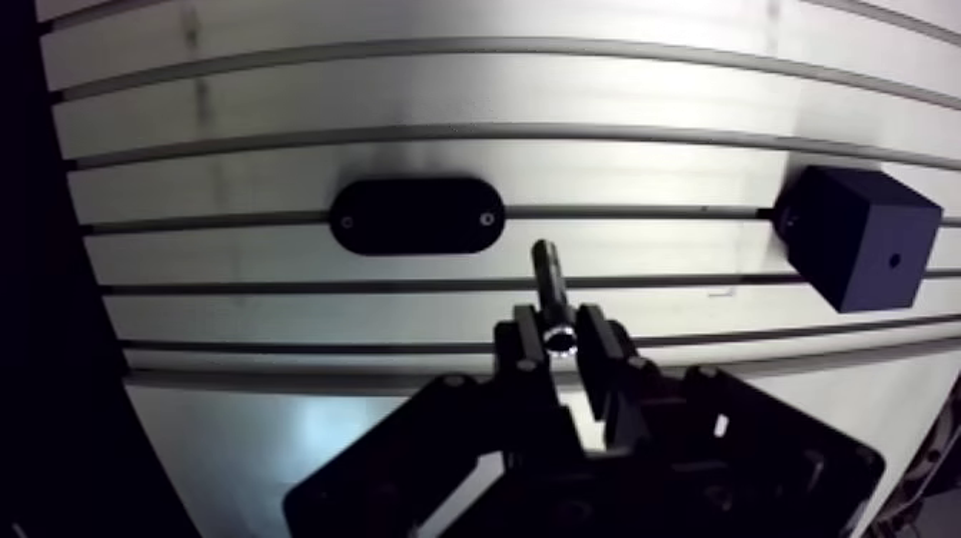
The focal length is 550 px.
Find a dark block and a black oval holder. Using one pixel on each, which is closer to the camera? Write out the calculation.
Dark block: pixel (855, 223), depth ≈ 26.2 cm
Black oval holder: pixel (398, 215), depth ≈ 31.6 cm
Comparison: 26.2 < 31.6
Closer: dark block
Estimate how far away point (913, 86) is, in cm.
27.7
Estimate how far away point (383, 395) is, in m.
0.379
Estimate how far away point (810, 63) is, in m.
0.276
